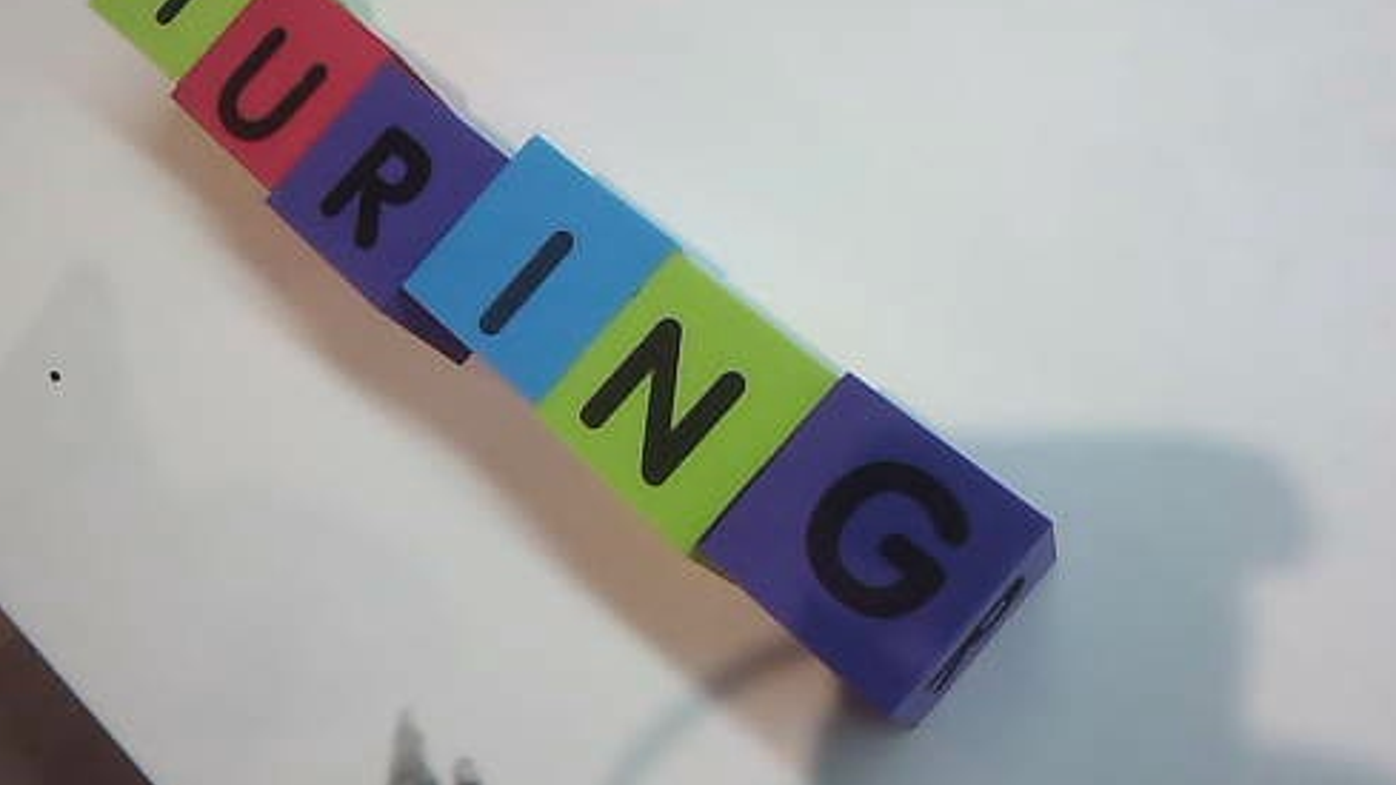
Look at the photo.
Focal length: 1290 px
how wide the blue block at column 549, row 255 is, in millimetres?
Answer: 50
